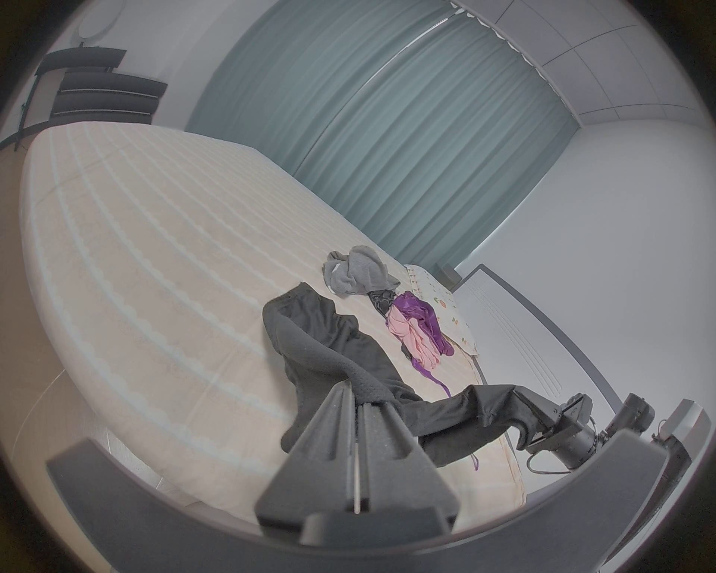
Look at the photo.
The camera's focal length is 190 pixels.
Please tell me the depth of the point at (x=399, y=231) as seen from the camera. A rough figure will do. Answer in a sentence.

The depth of the point at (x=399, y=231) is 166 cm.

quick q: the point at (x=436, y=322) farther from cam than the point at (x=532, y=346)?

no

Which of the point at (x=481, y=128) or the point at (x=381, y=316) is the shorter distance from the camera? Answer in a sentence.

Of the two, the point at (x=481, y=128) and the point at (x=381, y=316), the one nearest the camera is the point at (x=381, y=316).

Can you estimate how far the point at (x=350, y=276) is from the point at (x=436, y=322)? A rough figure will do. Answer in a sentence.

Going straight from the point at (x=436, y=322) to the point at (x=350, y=276) covers 31 cm.

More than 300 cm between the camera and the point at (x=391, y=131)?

no

